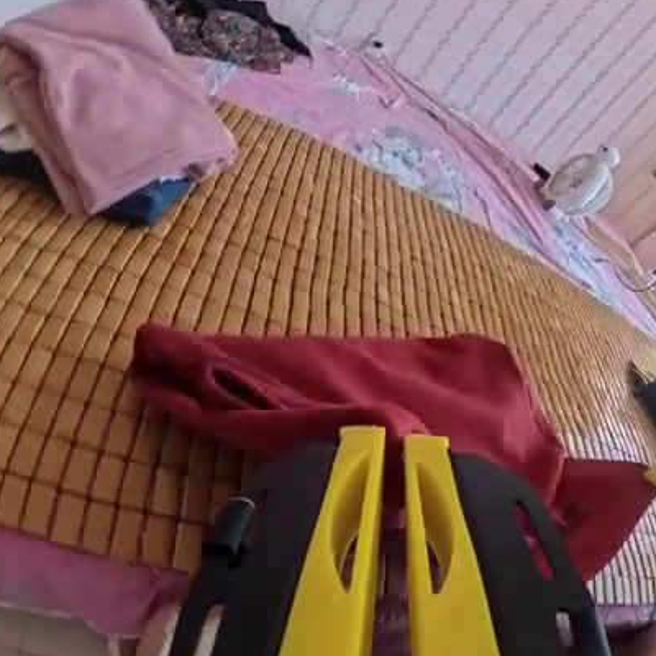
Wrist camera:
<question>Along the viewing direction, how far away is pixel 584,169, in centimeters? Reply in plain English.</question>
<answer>Pixel 584,169 lies at roughly 125.7 centimeters from the camera.</answer>
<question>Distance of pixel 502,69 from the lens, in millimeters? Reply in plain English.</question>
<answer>Seen from the camera, pixel 502,69 lies at a depth of 1599 millimeters.</answer>
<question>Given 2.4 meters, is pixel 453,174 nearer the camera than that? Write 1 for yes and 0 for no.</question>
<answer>1</answer>
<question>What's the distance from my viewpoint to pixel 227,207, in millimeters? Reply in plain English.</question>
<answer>From the lens, pixel 227,207 is about 582 millimeters away.</answer>
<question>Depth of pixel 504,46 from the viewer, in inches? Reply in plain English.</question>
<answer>The distance between the lens and pixel 504,46 is 60.5 inches.</answer>
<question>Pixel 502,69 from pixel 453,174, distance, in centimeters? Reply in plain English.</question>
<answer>The distance from pixel 502,69 to pixel 453,174 is 88.7 centimeters.</answer>
